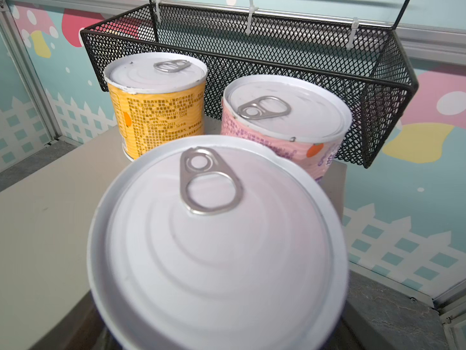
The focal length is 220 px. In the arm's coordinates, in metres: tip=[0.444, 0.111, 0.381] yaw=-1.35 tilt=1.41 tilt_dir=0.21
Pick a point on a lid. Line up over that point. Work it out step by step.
Lid: pixel (217, 249)
Spot straight below the gripper: (211, 273)
Offset right in the image ≈ -0.001 m
Offset up in the image ≈ -0.013 m (measured parallel to the ground, though from here the point appears above the landing spot)
Image right, in the arm's axes = (cos(yaw), sin(yaw)) = (cos(-1.35), sin(-1.35)) = (0.219, -0.976)
Image up, in the arm's axes = (-sin(yaw), cos(yaw)) = (0.976, 0.219)
Move = offset right · image right + offset up · image up = -0.001 · (0.219, -0.976) + (-0.013) · (0.976, 0.219) = (-0.013, -0.002) m
New position = tip + move = (0.444, 0.111) + (-0.013, -0.002) = (0.431, 0.109) m
Length of the move = √((-0.013)² + (-0.002)²) = 0.013 m
Lined up to begin with (within 0.02 m)? 0.013 < 0.02, so yes
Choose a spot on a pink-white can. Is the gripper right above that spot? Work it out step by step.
Pink-white can: pixel (279, 112)
Spot straight below the gripper: (211, 273)
Offset right in the image ≈ 0.036 m
Offset up in the image ≈ 0.064 m
Image right, in the arm's axes = (cos(yaw), sin(yaw)) = (cos(-1.35), sin(-1.35)) = (0.219, -0.976)
Image up, in the arm's axes = (-sin(yaw), cos(yaw)) = (0.976, 0.219)
Move = offset right · image right + offset up · image up = 0.036 · (0.219, -0.976) + 0.064 · (0.976, 0.219) = (0.070, -0.021) m
New position = tip + move = (0.444, 0.111) + (0.070, -0.021) = (0.514, 0.090) m
Length of the move = √(0.070² + (-0.021)²) = 0.073 m
Lined up (within 0.02 m)? 0.073 ≥ 0.02, so no
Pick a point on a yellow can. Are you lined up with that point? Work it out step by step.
Yellow can: pixel (155, 82)
Spot straight below the gripper: (211, 273)
Offset right in the image ≈ -0.041 m
Offset up in the image ≈ 0.099 m
Image right, in the arm's axes = (cos(yaw), sin(yaw)) = (cos(-1.35), sin(-1.35)) = (0.219, -0.976)
Image up, in the arm's axes = (-sin(yaw), cos(yaw)) = (0.976, 0.219)
Move = offset right · image right + offset up · image up = -0.041 · (0.219, -0.976) + 0.099 · (0.976, 0.219) = (0.088, 0.062) m
New position = tip + move = (0.444, 0.111) + (0.088, 0.062) = (0.532, 0.173) m
Length of the move = √(0.088² + 0.062²) = 0.108 m
Lined up (within 0.02 m)? 0.108 ≥ 0.02, so no
